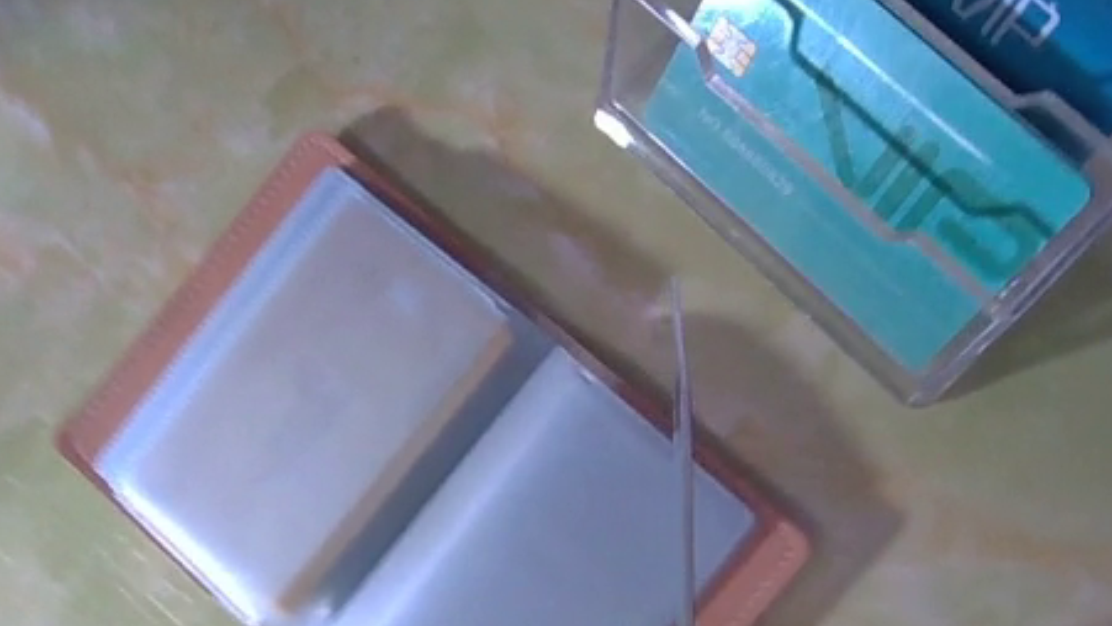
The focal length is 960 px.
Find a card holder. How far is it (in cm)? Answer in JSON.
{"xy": [383, 457], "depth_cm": 22.0}
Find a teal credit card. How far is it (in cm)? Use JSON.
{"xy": [957, 193], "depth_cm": 18.7}
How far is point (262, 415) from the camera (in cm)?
22.6
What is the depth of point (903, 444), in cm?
21.9
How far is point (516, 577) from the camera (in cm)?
21.5
